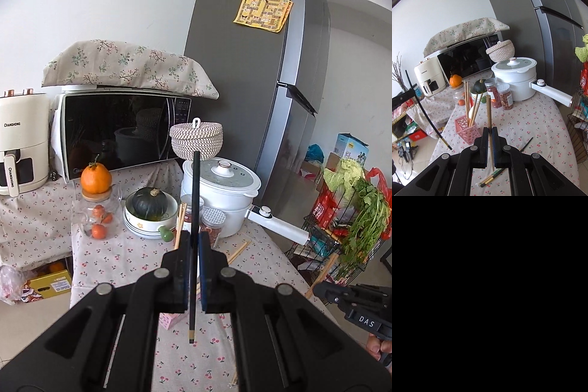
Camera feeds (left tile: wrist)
Find the distance between the microwave at (121,135) and the camera. Answer: about 506mm
Distance, the green squash at (149,208) to the black chopstick at (194,193)? Answer: about 354mm
Tell me if the spot at (122,62) is beyond 150mm from the camera. (Y/N) Answer: Y
Is the black chopstick at (194,193) set back farther from the camera than the spot at (64,256)? (Y/N) Answer: N
Measure the spot at (126,142) to the microwave at (121,135), straight line. Answer: about 30mm
Which is closest to the camera between the spot at (327,136) and the green squash at (149,208)? Answer: the green squash at (149,208)
What's the camera depth reading for the spot at (258,39)? Answer: about 510mm
